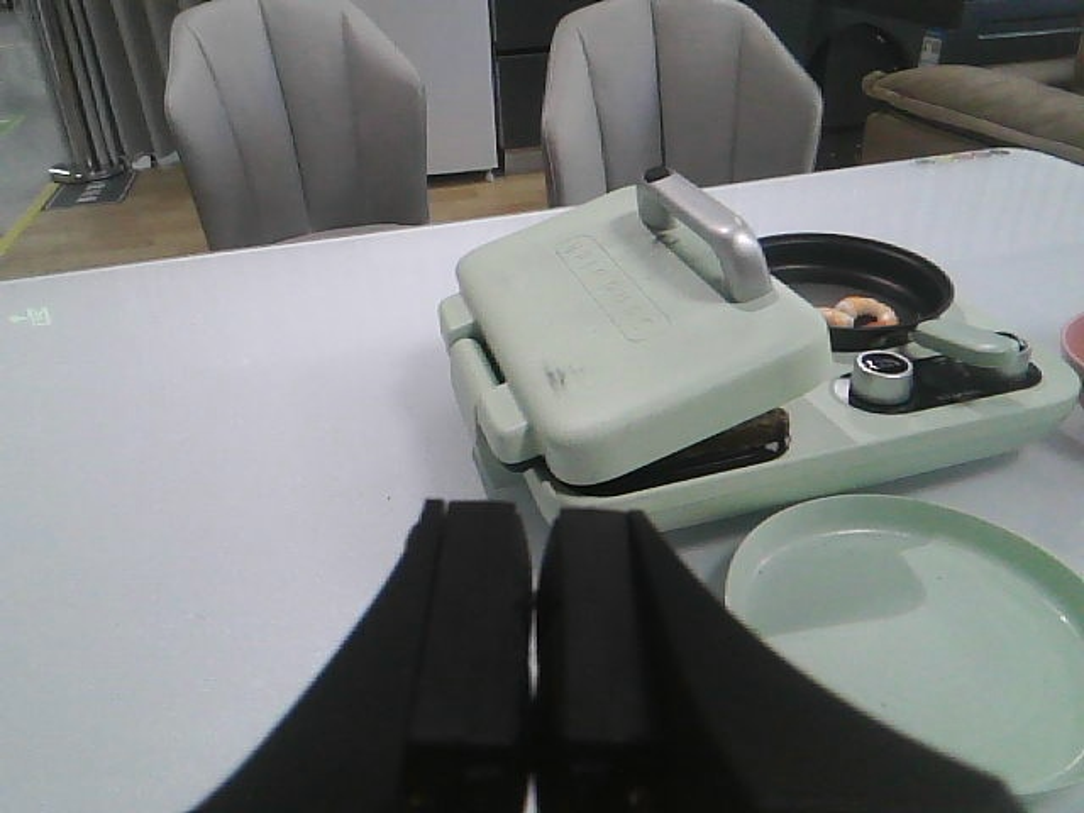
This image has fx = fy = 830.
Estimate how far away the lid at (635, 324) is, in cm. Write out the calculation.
Actual size ≈ 17.9 cm
Edges: (474, 394), (767, 268)
Size in pixels = sqrt((767 - 474)^2 + (394 - 268)^2) = 319 px
Distance = focal length * actual size / size in pixels = 830 * 17.9 / 319 = 46.6 cm
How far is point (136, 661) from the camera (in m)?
0.427
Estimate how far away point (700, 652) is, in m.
0.077
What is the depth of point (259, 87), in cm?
162.6
